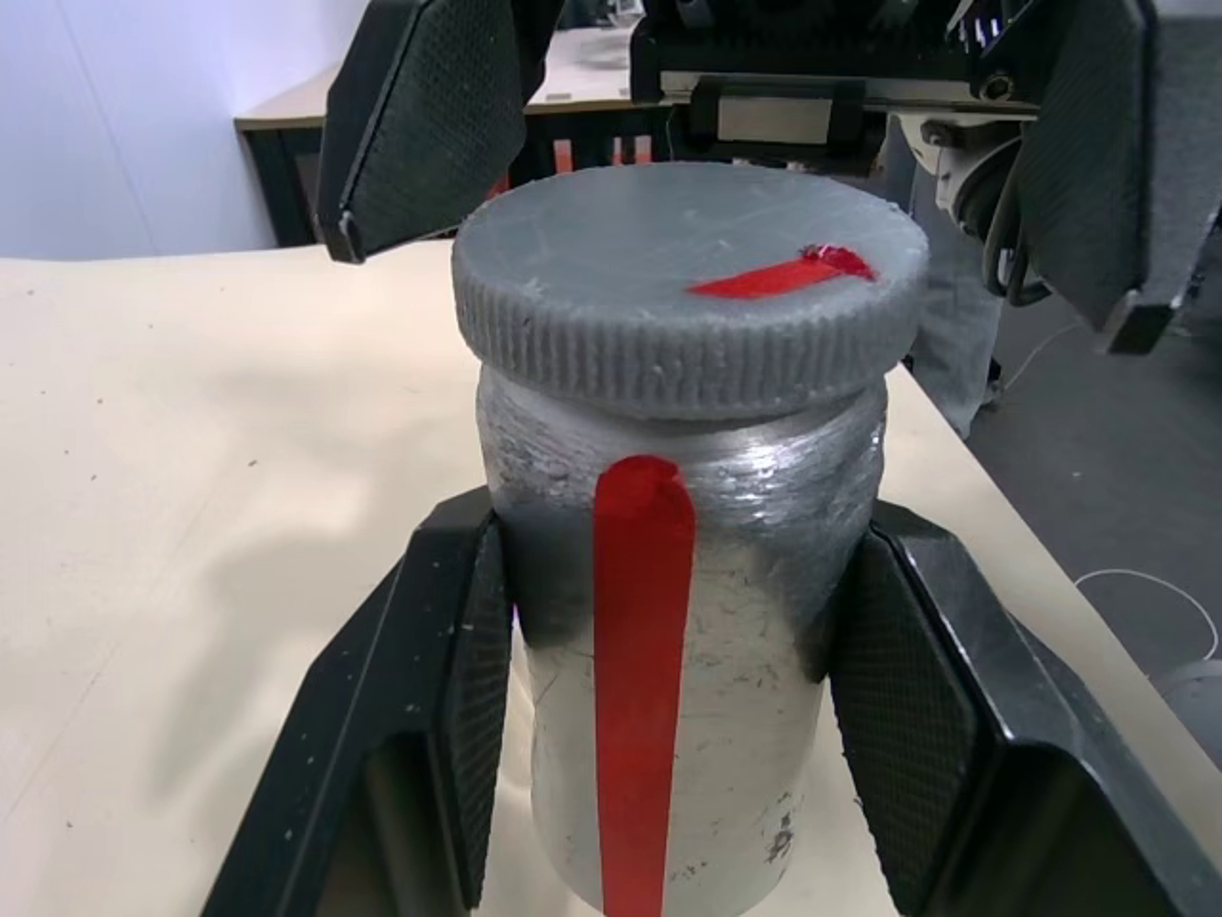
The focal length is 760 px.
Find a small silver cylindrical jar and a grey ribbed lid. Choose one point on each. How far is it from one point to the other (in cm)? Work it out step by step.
Small silver cylindrical jar: pixel (608, 333), depth ≈ 6.0 cm
Grey ribbed lid: pixel (579, 266), depth ≈ 6.7 cm
Offset in the image plane ≈ 0.8 cm
Depth offset = 6.7 - 6.0 = 0.7 cm
Total distance = √(offset in the image plane² + depth offset²) = √(0.8² + 0.7²) = 1.1 cm
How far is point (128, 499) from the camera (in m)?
0.383
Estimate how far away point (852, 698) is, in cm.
8.3
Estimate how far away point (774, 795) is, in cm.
9.4
